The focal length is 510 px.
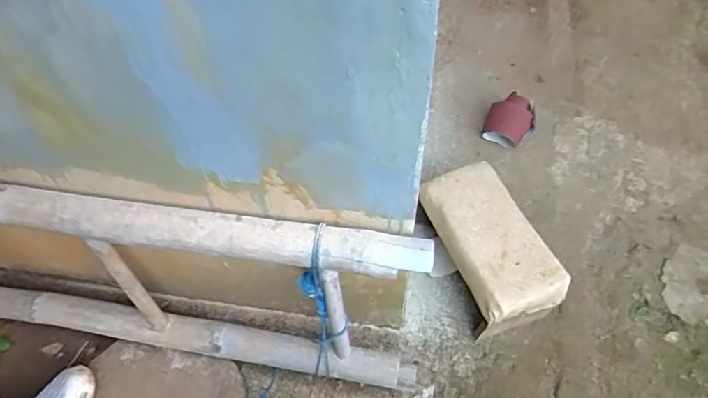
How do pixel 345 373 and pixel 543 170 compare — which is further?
pixel 543 170

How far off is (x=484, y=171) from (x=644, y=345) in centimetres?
50.0

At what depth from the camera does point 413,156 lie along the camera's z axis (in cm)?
60.7

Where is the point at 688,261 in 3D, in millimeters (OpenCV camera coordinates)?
(770, 144, 1166)

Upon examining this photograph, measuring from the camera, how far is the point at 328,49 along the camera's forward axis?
489mm

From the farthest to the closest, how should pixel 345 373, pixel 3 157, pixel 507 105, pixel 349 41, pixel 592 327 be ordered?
pixel 507 105 → pixel 592 327 → pixel 345 373 → pixel 3 157 → pixel 349 41

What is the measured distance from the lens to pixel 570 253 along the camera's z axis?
1188mm

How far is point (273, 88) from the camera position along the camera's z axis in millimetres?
542

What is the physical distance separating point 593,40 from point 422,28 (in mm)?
1381

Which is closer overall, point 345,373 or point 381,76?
point 381,76

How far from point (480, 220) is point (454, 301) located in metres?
0.21

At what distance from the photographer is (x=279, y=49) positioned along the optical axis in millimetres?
500

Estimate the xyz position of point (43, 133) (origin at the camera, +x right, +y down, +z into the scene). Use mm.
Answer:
(-427, -90, 695)

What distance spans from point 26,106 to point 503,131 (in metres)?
1.03

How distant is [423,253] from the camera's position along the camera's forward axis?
0.73m

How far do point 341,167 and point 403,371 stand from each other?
570mm

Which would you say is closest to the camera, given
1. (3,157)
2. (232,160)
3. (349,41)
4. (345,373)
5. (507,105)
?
(349,41)

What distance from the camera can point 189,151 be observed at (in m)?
0.67

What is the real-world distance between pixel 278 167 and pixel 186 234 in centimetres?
20.3

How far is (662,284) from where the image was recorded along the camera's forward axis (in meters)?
1.15

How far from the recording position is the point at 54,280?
1236 mm

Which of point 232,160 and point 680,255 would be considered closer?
point 232,160

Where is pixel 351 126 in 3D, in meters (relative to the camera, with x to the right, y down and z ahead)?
(-0.003, -0.083, 0.577)
